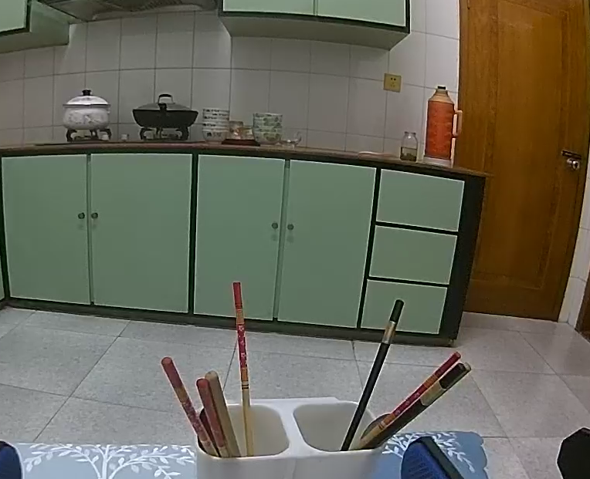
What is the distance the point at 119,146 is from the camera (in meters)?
1.856

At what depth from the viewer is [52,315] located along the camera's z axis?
6.476 feet

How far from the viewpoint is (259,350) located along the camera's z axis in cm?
186.1

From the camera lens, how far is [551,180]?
8.032 ft

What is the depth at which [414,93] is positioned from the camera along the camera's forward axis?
2346mm

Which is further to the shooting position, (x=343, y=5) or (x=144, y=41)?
(x=144, y=41)

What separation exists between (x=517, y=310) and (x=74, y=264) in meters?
2.449

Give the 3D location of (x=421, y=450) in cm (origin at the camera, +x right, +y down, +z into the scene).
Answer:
(3.4, 5.1, 10.9)

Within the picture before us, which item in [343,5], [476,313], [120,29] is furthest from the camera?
[476,313]

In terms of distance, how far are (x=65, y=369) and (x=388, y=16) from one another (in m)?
1.912

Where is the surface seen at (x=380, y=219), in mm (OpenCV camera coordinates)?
(351, -86, 1927)

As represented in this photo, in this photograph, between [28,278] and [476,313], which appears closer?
[28,278]

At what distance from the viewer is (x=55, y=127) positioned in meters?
2.345

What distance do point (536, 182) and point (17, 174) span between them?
8.796ft

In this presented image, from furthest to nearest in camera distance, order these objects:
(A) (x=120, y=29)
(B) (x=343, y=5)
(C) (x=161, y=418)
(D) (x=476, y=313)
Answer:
(D) (x=476, y=313), (A) (x=120, y=29), (B) (x=343, y=5), (C) (x=161, y=418)

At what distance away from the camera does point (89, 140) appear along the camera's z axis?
79.05 inches

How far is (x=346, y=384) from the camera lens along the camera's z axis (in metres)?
1.666

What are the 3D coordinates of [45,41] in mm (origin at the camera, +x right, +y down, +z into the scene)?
(-1271, -1122, 2134)

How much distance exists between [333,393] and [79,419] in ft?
2.845

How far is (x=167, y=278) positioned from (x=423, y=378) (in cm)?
115.2

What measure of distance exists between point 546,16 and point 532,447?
88.56 inches

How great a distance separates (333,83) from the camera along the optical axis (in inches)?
91.92

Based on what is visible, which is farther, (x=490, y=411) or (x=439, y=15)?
(x=439, y=15)
